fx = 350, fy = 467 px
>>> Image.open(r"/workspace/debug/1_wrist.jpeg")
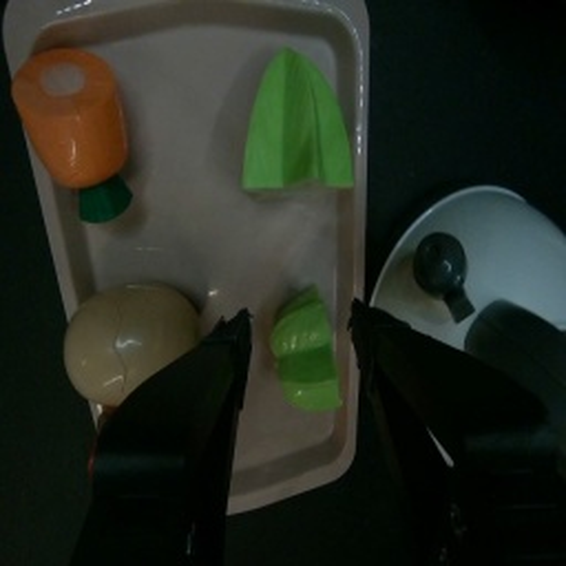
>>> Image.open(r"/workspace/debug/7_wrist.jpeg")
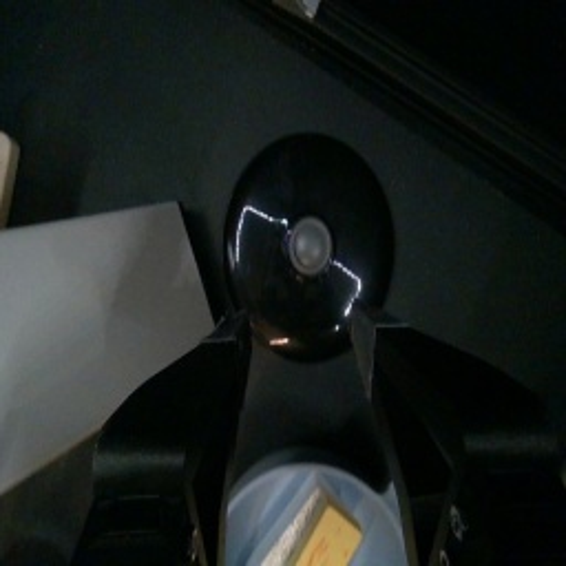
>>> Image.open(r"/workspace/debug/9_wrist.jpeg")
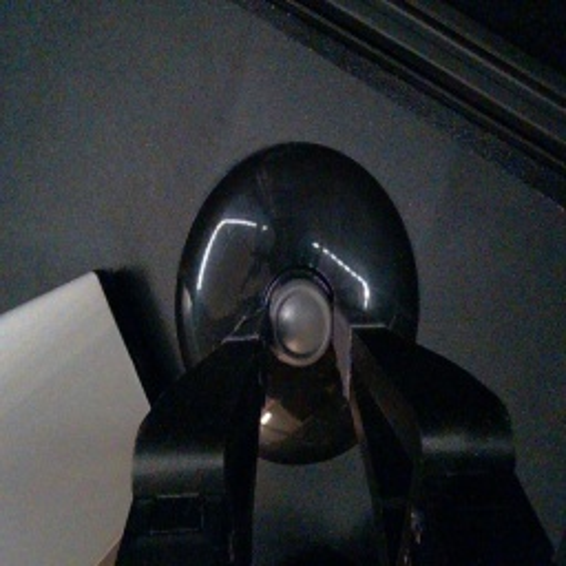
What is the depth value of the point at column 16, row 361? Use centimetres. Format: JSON {"estimate_cm": 14.4}
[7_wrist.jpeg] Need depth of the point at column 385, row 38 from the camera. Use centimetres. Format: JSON {"estimate_cm": 25.1}
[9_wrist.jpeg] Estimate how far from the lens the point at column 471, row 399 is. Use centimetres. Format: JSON {"estimate_cm": 7.5}
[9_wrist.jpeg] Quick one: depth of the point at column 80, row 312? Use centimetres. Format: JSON {"estimate_cm": 16.2}
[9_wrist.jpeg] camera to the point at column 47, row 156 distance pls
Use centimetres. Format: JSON {"estimate_cm": 19.1}
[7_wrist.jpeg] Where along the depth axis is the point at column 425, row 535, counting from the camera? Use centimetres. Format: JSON {"estimate_cm": 9.7}
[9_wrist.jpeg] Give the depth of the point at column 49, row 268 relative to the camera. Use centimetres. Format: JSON {"estimate_cm": 19.3}
